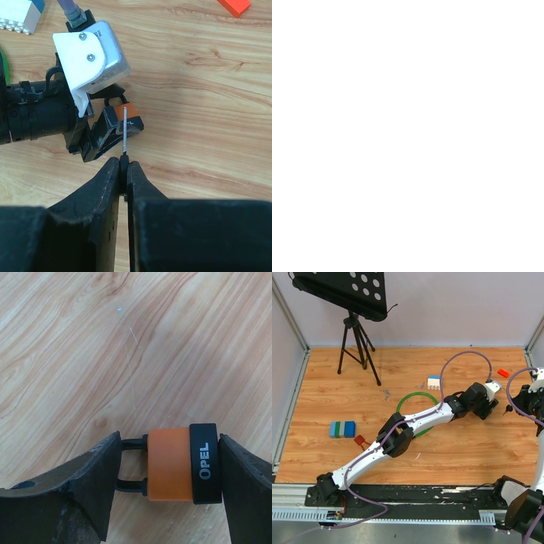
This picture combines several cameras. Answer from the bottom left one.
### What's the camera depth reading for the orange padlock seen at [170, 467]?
13.8 centimetres

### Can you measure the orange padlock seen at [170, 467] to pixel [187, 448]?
1.5 centimetres

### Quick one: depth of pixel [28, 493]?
6.6 centimetres

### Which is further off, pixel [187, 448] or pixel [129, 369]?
pixel [129, 369]

